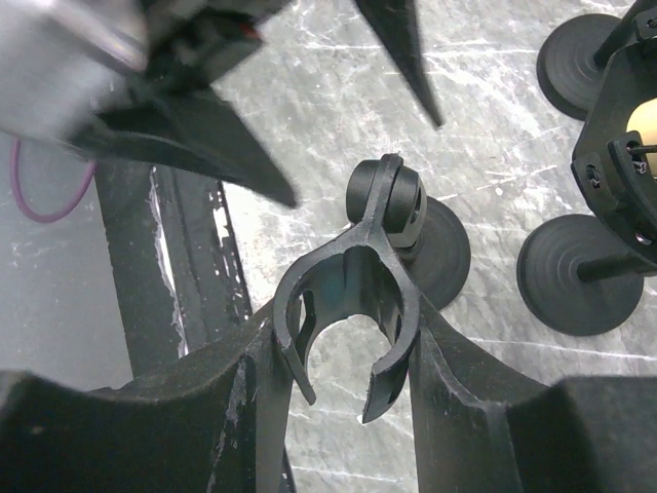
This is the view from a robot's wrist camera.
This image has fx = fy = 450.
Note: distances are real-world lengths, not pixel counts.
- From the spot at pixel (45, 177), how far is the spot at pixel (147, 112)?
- 35.6 cm
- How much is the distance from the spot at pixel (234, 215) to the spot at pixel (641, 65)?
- 35.3 cm
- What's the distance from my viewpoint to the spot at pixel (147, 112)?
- 18.5 cm
